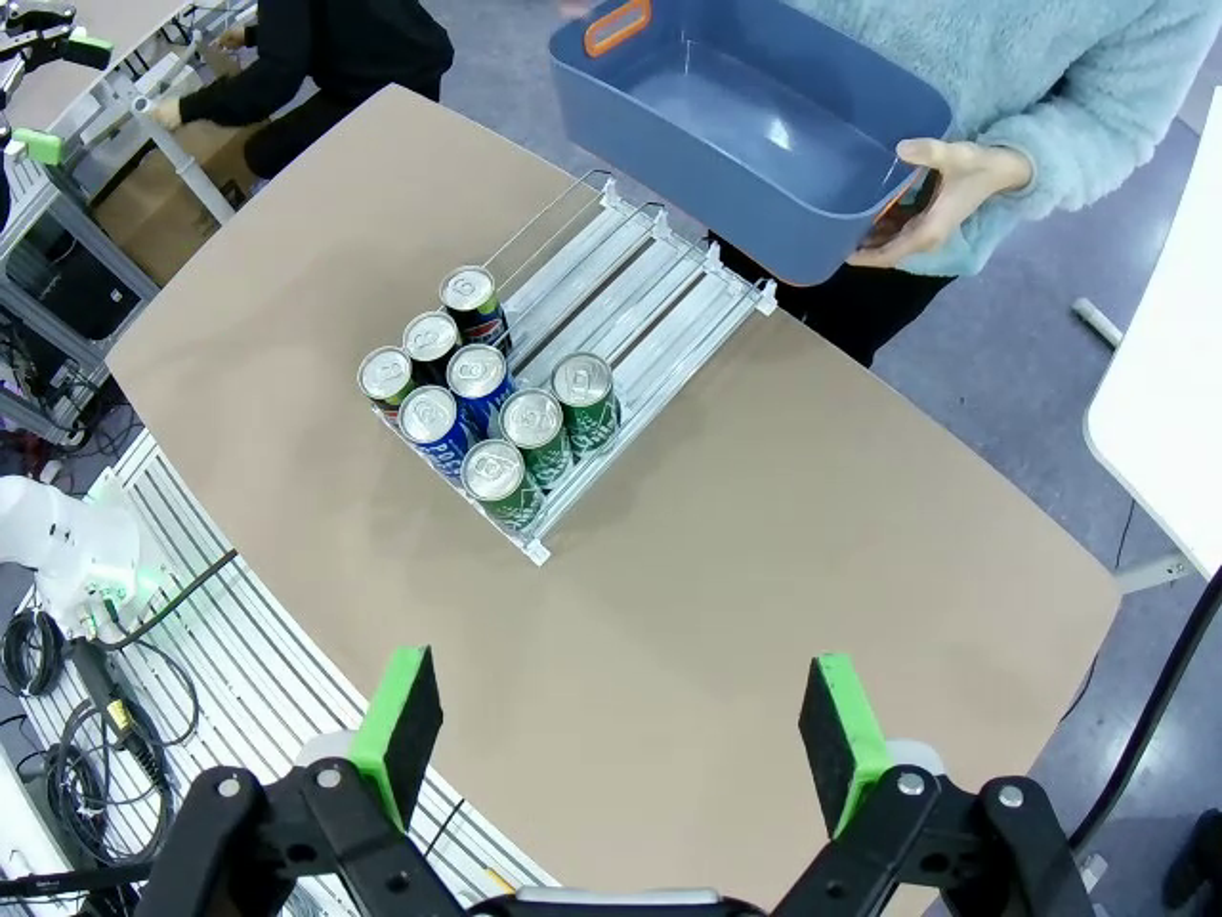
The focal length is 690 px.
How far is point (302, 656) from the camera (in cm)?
77.4
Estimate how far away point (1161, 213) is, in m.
1.76
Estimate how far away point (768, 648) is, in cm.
61.8
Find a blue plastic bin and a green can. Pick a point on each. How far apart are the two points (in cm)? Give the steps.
Blue plastic bin: pixel (736, 106), depth ≈ 54.3 cm
Green can: pixel (499, 482), depth ≈ 53.6 cm
Offset across the image ≈ 38.8 cm
Depth offset = 54.3 − 53.6 = 0.7 cm
Total distance = √(offset across the image² + depth offset²) = √(38.8² + 0.7²) = 38.8 cm
